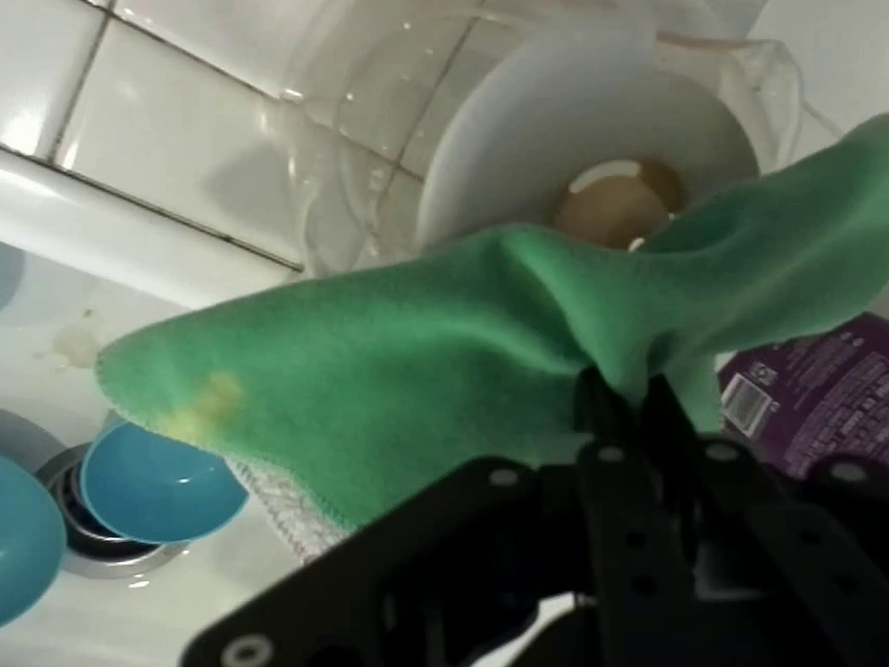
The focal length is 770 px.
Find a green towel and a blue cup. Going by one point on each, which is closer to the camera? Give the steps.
Green towel: pixel (374, 374), depth ≈ 16.6 cm
Blue cup: pixel (160, 490), depth ≈ 50.3 cm
Comparison: 16.6 < 50.3
Closer: green towel
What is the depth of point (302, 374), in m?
0.17
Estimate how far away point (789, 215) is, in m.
0.16
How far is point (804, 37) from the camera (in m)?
0.34
